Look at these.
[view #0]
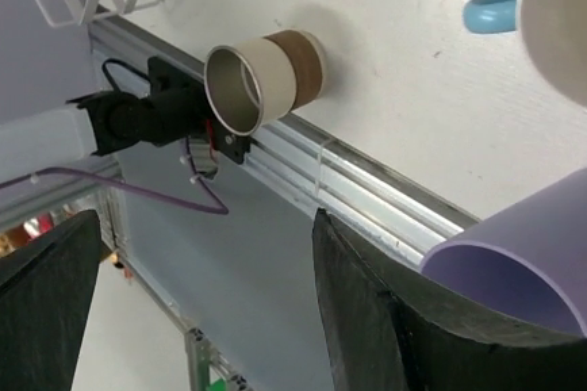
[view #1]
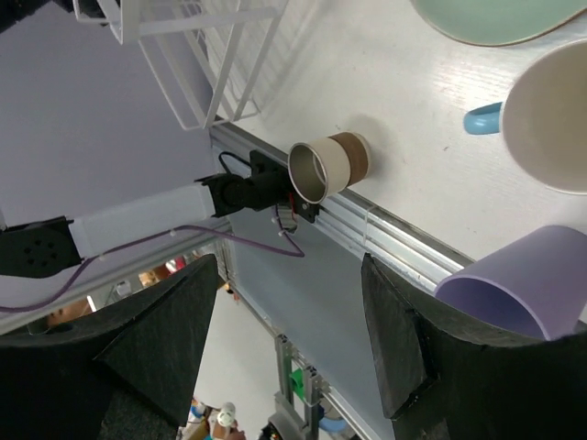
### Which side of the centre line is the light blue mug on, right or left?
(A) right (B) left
(A) right

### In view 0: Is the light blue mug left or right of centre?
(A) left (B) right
(B) right

